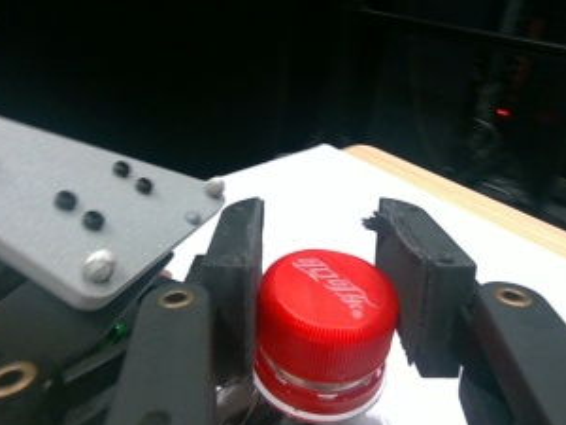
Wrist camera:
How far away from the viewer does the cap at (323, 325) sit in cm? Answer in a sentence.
The camera is 7.8 cm from the cap at (323, 325).
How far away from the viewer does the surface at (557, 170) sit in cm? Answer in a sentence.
The camera is 162.9 cm from the surface at (557, 170).
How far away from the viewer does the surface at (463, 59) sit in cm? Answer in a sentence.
The camera is 147.3 cm from the surface at (463, 59).
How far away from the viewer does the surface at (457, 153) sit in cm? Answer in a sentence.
The camera is 192.5 cm from the surface at (457, 153).
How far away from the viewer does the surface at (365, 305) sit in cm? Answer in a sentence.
The camera is 8.4 cm from the surface at (365, 305).
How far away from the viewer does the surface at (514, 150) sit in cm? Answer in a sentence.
The camera is 201.9 cm from the surface at (514, 150).
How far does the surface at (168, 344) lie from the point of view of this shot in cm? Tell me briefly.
Approximately 5.7 cm.
